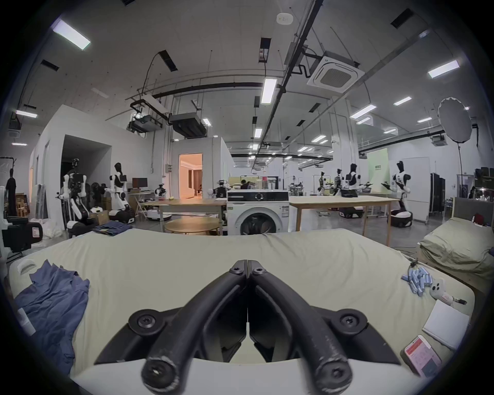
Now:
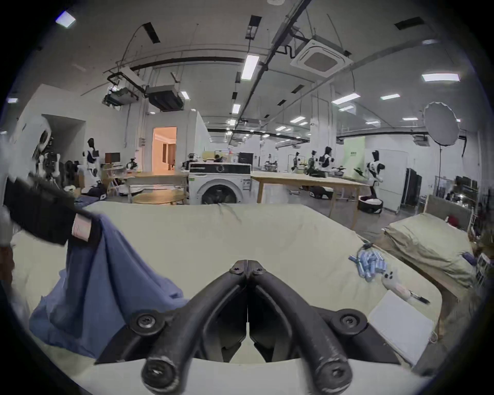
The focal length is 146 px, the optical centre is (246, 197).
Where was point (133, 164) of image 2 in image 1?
[162, 190]
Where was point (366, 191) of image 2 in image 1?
[395, 205]
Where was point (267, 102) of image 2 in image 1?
[287, 124]
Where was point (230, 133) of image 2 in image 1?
[253, 157]
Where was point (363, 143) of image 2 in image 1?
[386, 155]
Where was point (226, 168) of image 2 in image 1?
[265, 196]
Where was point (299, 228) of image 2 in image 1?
[352, 255]
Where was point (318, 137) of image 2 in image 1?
[340, 154]
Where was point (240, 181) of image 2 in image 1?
[279, 209]
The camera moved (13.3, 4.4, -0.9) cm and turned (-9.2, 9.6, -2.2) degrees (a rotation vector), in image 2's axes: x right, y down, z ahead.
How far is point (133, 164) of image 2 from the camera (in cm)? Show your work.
Match in image 1: (162, 190)
Lens distortion: too large to triangulate
Estimated depth ≈ 294.9 cm
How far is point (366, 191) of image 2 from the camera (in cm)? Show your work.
Match in image 1: (395, 205)
Lens distortion: too large to triangulate
Estimated depth ≈ 295.5 cm
